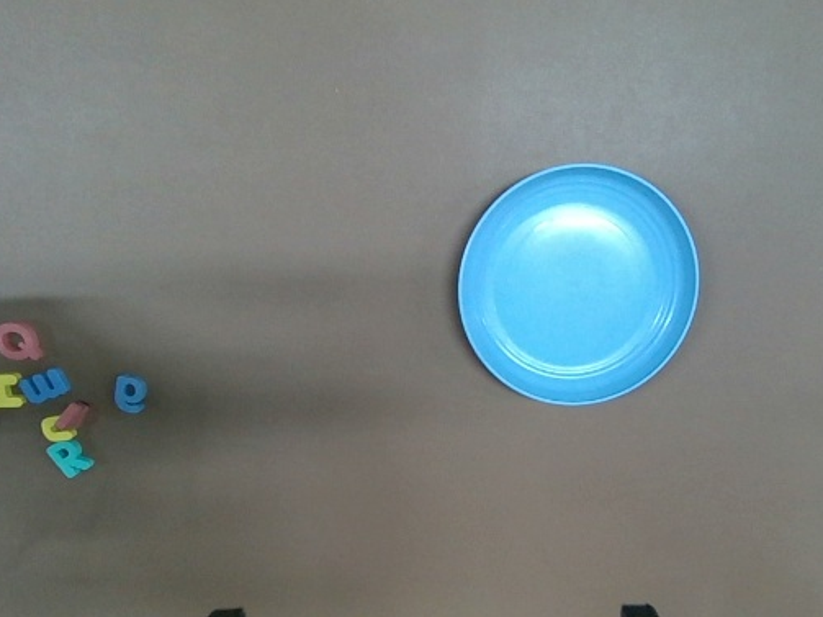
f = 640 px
In reality, the blue plate is 19.6 centimetres wide.
